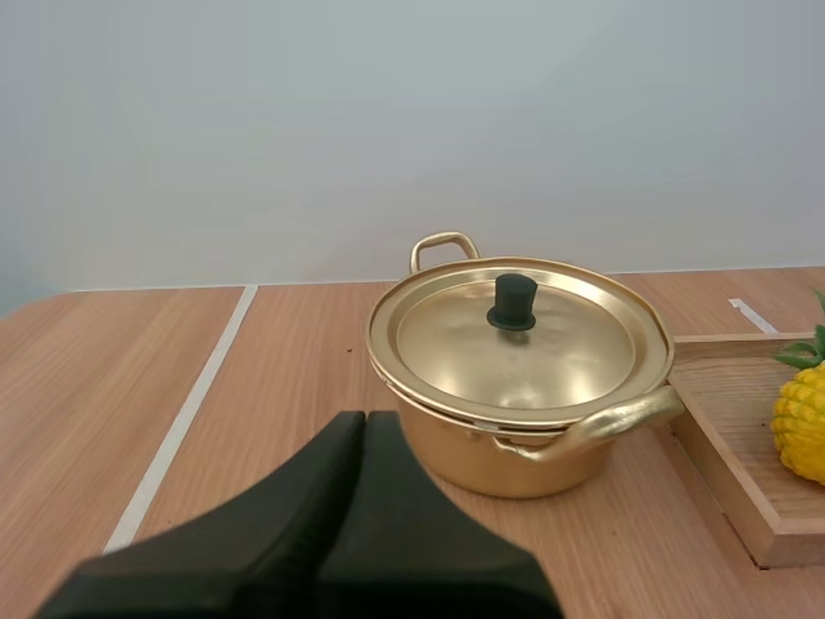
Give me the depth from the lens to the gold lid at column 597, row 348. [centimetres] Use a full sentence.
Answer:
The distance between the lens and the gold lid at column 597, row 348 is 27.0 centimetres.
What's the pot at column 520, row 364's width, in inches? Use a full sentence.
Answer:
The pot at column 520, row 364 has a width of 6.3 inches.
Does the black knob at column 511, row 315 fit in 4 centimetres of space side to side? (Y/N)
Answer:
Y
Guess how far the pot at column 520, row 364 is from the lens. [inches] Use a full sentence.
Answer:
Along the camera's viewing axis, the pot at column 520, row 364 is 10.1 inches out.
